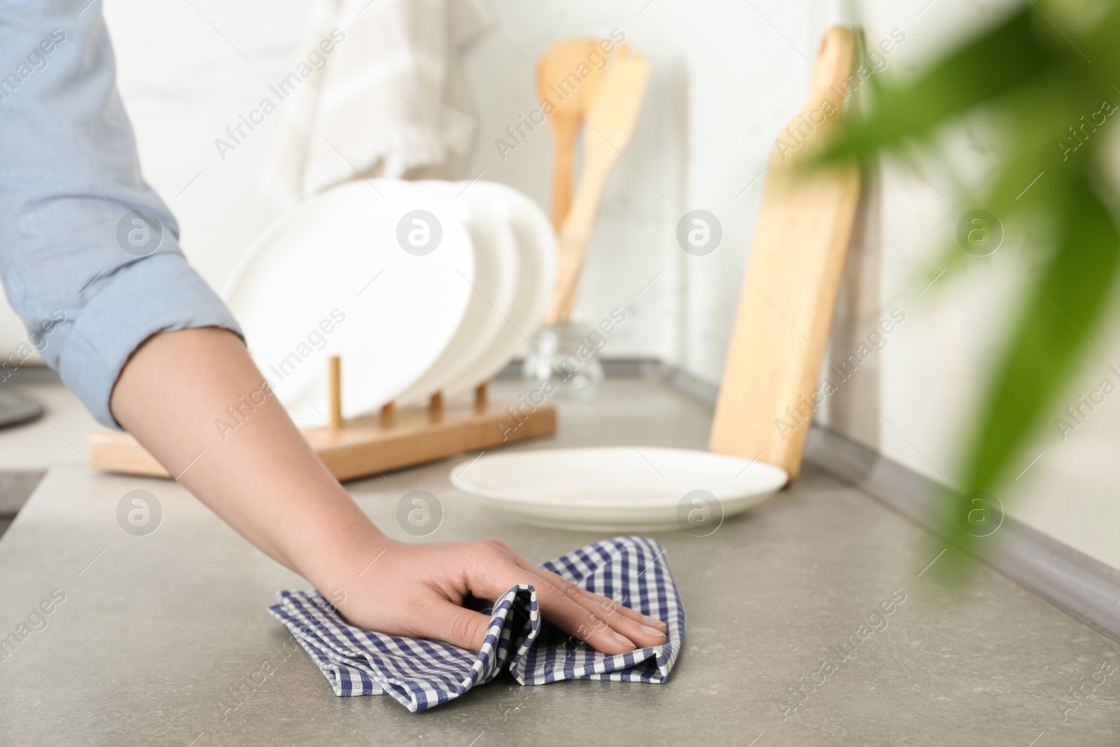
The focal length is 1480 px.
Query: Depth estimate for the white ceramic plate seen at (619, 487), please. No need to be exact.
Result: 113 cm.
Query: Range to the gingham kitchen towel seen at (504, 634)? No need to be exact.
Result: 80 cm.
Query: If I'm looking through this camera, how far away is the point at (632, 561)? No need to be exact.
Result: 90 cm.
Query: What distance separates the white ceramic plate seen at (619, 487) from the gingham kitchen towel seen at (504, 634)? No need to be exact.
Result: 34 cm.
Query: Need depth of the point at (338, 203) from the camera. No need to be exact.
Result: 135 cm.
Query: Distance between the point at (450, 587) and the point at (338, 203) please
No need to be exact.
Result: 60 cm.
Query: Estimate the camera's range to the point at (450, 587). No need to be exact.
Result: 83 cm.
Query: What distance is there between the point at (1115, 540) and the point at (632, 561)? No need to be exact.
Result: 29 cm.
